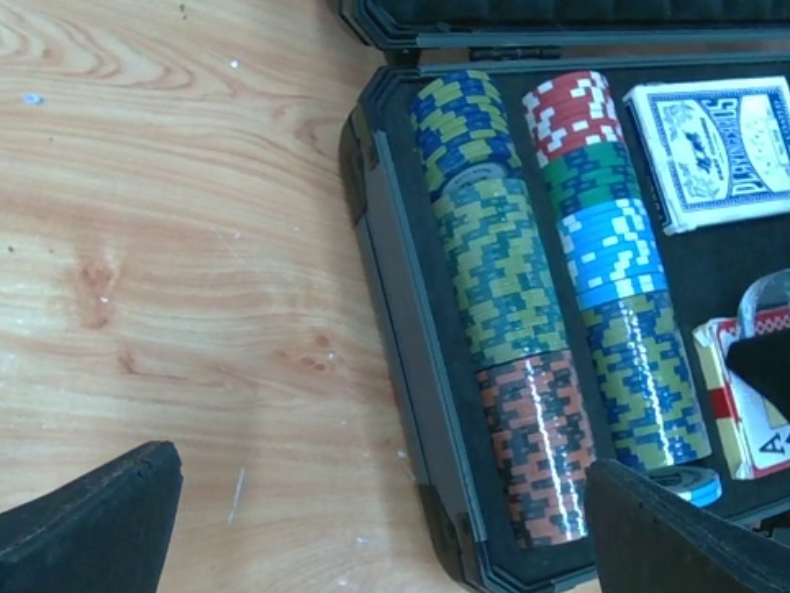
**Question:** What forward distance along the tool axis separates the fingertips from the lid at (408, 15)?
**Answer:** 205 millimeters

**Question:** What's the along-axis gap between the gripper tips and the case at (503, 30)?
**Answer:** 218 millimeters

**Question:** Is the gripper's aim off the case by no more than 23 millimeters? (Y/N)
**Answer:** N

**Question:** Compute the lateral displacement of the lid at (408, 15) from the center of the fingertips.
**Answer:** right 6 millimeters

